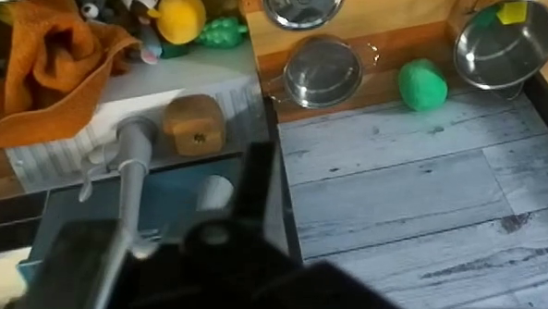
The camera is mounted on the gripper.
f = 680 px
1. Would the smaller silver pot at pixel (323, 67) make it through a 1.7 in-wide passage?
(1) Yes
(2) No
2
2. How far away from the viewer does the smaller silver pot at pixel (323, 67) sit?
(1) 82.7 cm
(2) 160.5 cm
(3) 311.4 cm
1
